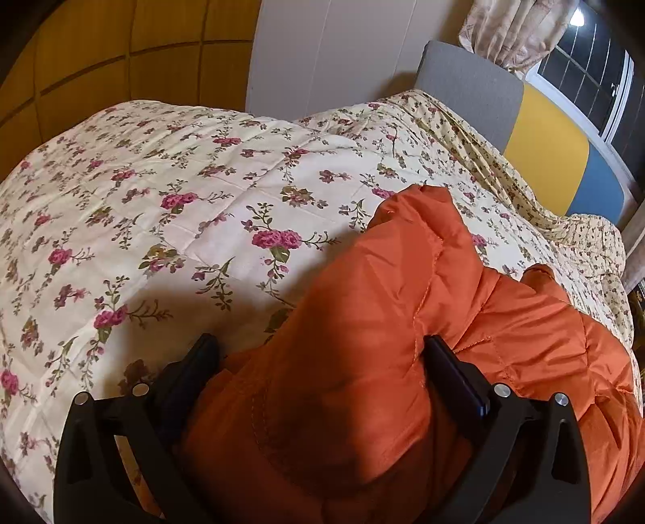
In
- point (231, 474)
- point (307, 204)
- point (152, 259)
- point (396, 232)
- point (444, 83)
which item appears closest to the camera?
point (231, 474)

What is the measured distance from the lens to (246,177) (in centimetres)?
19.8

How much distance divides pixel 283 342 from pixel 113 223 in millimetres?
171

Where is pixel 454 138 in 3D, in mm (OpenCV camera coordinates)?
(442, -443, 664)

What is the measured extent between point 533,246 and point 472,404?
51.5 centimetres

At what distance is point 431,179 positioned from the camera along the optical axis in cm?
42.8

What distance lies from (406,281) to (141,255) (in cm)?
15.7

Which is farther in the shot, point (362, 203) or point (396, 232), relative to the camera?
point (362, 203)

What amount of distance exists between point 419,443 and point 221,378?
0.081 meters

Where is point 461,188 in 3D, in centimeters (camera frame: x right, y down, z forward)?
(29.5, -17.3, 44.7)

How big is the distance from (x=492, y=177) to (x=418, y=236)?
818mm

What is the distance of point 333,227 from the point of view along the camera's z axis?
7.13 inches

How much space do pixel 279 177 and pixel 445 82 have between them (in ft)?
2.725

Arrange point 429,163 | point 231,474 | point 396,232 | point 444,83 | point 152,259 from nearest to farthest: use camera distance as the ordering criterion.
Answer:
point 231,474 < point 396,232 < point 152,259 < point 429,163 < point 444,83

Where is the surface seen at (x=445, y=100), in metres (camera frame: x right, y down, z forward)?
(0.425, -0.587, 0.630)

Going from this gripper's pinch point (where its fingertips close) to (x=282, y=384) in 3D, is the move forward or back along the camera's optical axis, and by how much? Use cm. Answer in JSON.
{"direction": "back", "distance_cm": 5.1}

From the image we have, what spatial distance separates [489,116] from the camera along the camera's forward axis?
0.591 meters

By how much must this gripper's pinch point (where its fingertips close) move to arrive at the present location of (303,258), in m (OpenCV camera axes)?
(-0.012, -0.042, 0.027)

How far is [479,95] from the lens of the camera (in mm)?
569

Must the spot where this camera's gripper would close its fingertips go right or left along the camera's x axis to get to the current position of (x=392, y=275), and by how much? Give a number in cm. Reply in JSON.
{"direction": "right", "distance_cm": 2.8}

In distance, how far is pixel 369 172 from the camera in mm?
247

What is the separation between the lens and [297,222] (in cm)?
17.5

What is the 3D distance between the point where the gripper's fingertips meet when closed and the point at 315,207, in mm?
103

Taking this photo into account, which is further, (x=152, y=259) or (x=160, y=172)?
(x=160, y=172)

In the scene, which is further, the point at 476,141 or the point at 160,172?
the point at 476,141

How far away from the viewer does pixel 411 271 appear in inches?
4.13

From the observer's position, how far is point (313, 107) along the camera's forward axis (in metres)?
1.160
